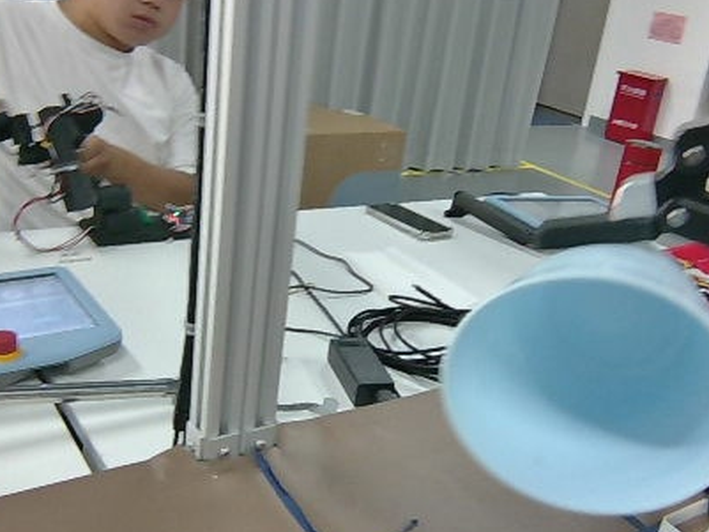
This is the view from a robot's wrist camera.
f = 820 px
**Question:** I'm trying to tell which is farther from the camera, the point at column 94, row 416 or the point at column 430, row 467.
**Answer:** point at column 94, row 416

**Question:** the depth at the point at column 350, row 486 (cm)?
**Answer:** 63.4

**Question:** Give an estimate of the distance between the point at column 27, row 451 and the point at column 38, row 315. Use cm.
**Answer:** 21.3

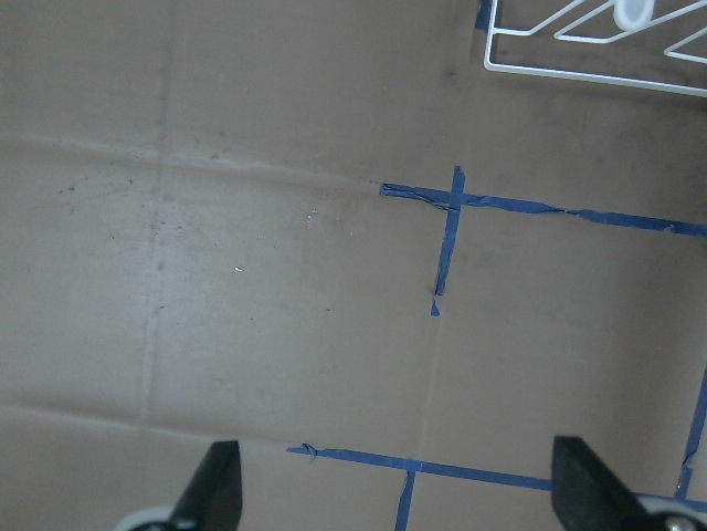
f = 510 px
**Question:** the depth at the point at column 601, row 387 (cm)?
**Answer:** 44.4

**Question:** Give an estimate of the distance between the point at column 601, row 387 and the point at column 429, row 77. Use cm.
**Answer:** 30.1

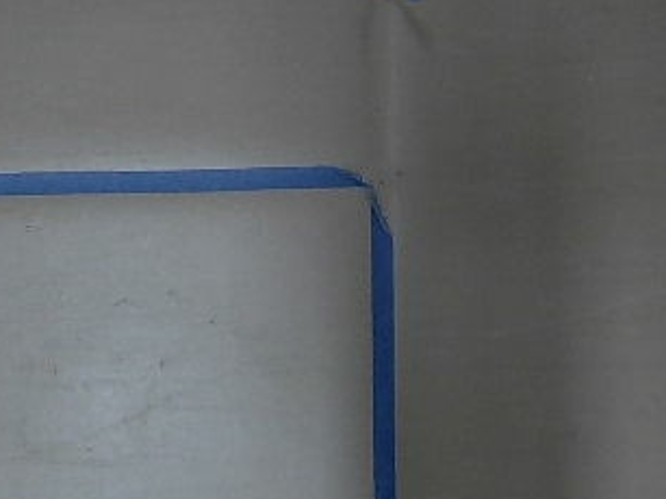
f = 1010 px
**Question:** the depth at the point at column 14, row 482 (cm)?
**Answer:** 46.7

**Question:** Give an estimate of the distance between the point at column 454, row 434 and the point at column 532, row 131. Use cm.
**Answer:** 14.3

